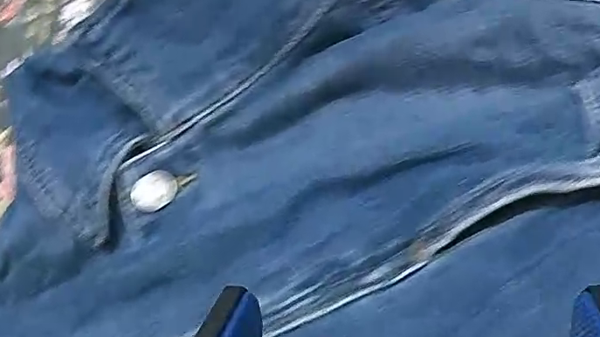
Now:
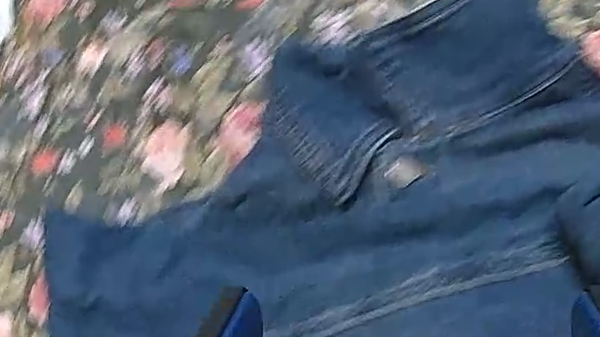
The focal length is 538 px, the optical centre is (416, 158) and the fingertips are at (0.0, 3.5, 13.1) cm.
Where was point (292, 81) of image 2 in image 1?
[26, 108]
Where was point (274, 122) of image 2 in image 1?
[20, 163]
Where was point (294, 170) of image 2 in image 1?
[42, 220]
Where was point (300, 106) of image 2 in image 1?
[36, 138]
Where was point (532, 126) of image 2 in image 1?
[300, 88]
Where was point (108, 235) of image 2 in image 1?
out of view
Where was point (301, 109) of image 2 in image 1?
[37, 141]
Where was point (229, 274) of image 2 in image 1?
out of view
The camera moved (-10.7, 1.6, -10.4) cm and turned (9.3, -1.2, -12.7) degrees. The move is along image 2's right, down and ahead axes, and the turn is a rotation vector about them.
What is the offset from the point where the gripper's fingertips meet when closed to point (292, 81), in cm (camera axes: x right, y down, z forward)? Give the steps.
Match in image 1: (26, 108)
Lens distortion: too large to triangulate
Depth by eye ≈ 33.0 cm
Right of the camera ≈ -7.8 cm
Down from the camera ≈ -4.8 cm
Offset = (right, down, depth) - fingertips = (-7.8, -4.8, 33.0) - (0.0, 3.5, 13.1) = (-7.8, -8.3, 19.9) cm
Is that point where the fingertips would close? no
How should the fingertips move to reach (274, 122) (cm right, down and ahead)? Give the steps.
Match in image 1: (20, 163)
Lens distortion: too large to triangulate
Depth by eye ≈ 32.3 cm
Right of the camera ≈ -8.8 cm
Down from the camera ≈ -2.2 cm
Offset = (right, down, depth) - fingertips = (-8.8, -2.2, 32.3) - (0.0, 3.5, 13.1) = (-8.8, -5.7, 19.2) cm
Is that point where the fingertips would close? no
